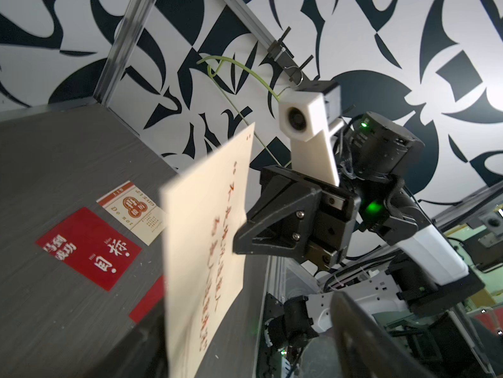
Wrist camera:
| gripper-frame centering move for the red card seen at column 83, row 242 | 31.6 cm left, 18.5 cm down. |
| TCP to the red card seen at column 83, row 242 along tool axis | 25.0 cm. |
